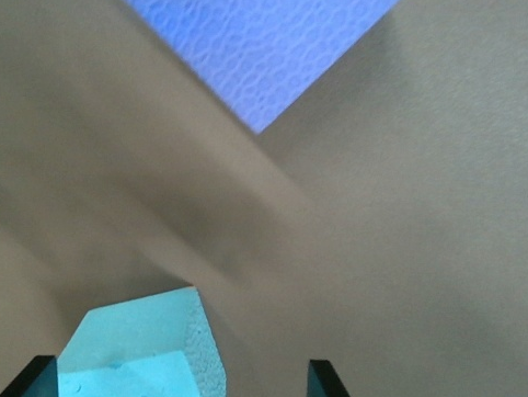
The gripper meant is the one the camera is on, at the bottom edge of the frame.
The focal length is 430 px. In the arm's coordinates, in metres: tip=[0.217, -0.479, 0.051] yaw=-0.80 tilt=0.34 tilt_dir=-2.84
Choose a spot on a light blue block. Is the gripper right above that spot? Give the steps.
Light blue block: pixel (142, 390)
Going straight down, the gripper lands at: (184, 378)
Gap right in the image ≈ -0.017 m
Gap up in the image ≈ -0.007 m
Image right, in the arm's axes = (cos(yaw), sin(yaw)) = (cos(-0.80), sin(-0.80)) = (0.697, -0.717)
Image up, in the arm's axes = (-sin(yaw), cos(yaw)) = (0.717, 0.697)
Move = gap right × image right + gap up × image up = -0.017 × (0.697, -0.717) + (-0.007) × (0.717, 0.697) = (-0.017, 0.007) m
Goal = tip + move = (0.217, -0.479) + (-0.017, 0.007) = (0.200, -0.472) m
Length of the move = √((-0.017)² + 0.007²) = 0.018 m
Lined up (within 0.02 m)? 0.018 < 0.02, so yes
